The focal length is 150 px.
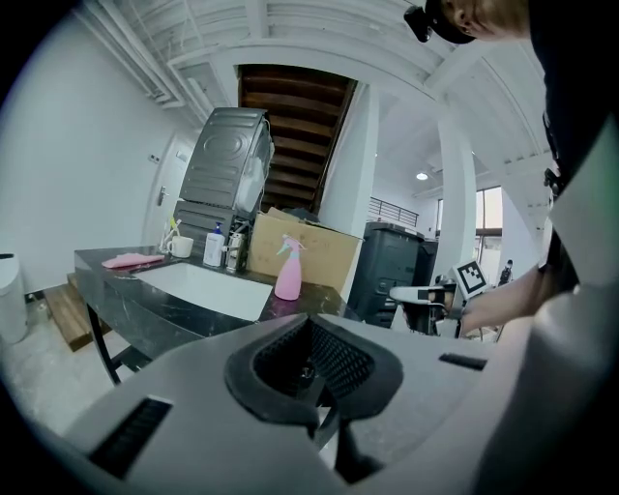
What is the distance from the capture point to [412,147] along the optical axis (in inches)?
136.66

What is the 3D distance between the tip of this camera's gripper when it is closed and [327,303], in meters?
0.42

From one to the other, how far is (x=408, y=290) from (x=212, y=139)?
143.9 cm

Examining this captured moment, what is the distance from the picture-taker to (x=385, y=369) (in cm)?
3.9

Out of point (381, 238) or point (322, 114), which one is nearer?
point (381, 238)

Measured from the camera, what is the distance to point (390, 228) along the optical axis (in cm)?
106.6

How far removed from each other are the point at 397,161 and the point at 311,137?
14.884 feet

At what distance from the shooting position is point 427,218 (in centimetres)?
610.9

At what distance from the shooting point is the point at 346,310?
1.516ft

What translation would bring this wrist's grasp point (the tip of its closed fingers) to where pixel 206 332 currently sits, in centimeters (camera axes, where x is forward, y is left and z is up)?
(10.1, 19.7, -10.4)

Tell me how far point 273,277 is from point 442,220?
1478mm

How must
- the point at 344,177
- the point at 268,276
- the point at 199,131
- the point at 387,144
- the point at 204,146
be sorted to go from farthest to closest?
the point at 387,144
the point at 199,131
the point at 344,177
the point at 204,146
the point at 268,276

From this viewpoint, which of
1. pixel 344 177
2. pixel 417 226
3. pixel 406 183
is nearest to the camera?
pixel 344 177

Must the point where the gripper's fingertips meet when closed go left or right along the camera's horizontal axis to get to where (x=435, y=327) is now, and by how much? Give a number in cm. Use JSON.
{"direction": "right", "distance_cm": 25.8}

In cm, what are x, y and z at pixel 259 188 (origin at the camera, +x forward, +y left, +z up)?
(120.6, 44.4, 51.8)

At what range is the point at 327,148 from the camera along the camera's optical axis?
1830 mm

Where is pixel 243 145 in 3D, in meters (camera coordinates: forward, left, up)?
(0.882, 0.483, 0.734)

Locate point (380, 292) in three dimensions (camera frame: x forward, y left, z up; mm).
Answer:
(1080, -570, -373)

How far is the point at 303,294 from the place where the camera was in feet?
1.78

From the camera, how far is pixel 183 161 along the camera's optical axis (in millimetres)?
2039

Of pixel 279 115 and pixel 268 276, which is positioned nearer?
pixel 268 276

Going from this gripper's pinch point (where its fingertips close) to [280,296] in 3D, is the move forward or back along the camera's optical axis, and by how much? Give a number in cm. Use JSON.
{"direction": "forward", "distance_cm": 34.8}

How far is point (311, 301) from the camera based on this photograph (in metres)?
0.49

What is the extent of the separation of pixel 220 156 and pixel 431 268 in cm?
212.5

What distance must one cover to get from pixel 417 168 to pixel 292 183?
5239 mm

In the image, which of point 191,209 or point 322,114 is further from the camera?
point 322,114

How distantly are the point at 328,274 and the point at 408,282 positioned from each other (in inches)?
35.16
